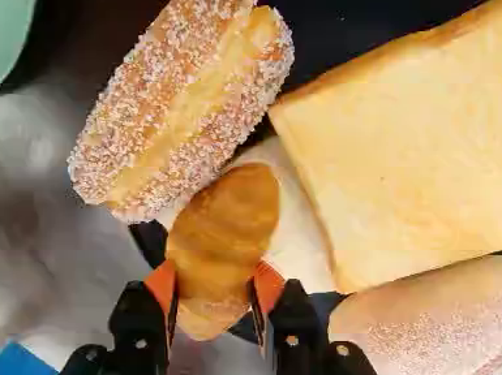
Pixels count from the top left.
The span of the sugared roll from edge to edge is 0.059 m.
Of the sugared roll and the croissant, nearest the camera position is the sugared roll.
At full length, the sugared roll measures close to 0.117 m.
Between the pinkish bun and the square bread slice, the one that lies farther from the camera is the pinkish bun.
